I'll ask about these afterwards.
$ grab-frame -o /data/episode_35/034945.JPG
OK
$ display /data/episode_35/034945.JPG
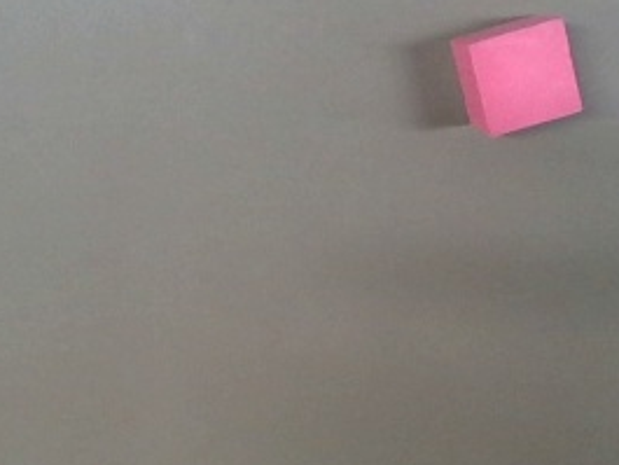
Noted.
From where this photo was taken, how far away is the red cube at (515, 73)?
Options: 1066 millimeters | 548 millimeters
548 millimeters
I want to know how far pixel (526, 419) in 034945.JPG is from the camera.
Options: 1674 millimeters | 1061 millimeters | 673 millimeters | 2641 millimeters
673 millimeters
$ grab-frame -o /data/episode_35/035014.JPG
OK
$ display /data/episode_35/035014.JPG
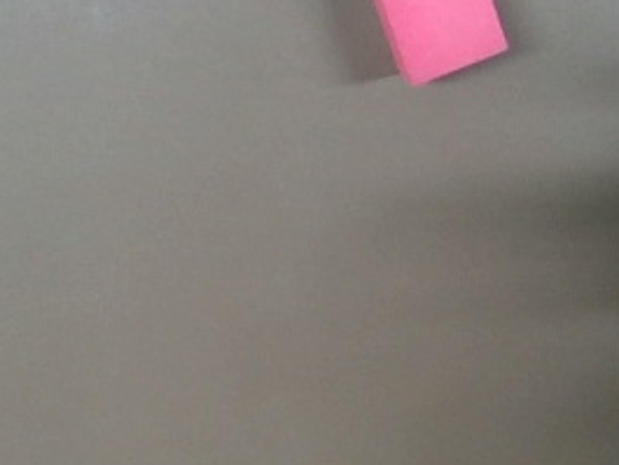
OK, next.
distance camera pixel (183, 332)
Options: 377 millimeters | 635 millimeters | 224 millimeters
635 millimeters
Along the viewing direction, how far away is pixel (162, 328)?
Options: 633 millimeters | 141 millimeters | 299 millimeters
633 millimeters
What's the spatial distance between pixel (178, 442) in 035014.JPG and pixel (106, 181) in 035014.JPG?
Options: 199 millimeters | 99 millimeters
199 millimeters
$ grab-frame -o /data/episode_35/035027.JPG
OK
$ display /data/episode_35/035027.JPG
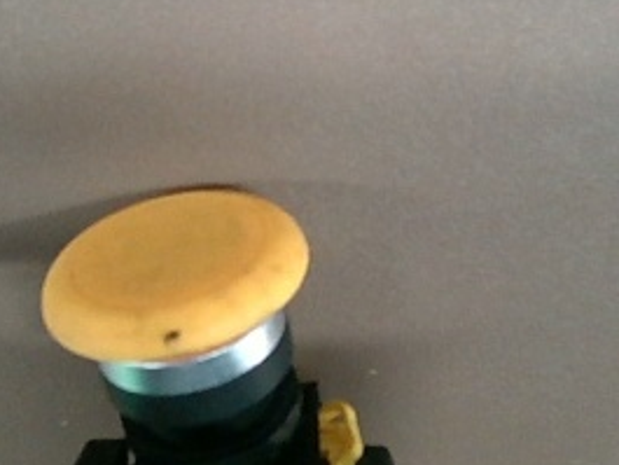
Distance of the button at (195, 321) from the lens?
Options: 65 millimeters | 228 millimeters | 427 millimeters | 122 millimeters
122 millimeters
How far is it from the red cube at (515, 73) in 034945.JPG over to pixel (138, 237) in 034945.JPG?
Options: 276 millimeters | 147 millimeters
276 millimeters
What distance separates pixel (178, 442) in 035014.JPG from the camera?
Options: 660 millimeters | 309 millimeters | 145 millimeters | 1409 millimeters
660 millimeters
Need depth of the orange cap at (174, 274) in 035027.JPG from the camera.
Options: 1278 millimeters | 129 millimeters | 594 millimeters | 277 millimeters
129 millimeters
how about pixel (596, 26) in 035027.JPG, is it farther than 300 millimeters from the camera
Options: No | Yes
No
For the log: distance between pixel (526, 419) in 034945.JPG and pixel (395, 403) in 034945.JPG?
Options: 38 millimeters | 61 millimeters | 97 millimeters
97 millimeters
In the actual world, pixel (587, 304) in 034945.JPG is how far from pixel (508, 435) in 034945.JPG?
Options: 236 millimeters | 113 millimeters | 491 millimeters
113 millimeters
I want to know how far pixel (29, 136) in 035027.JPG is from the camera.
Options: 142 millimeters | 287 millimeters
142 millimeters
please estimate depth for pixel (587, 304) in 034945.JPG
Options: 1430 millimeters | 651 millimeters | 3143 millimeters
651 millimeters
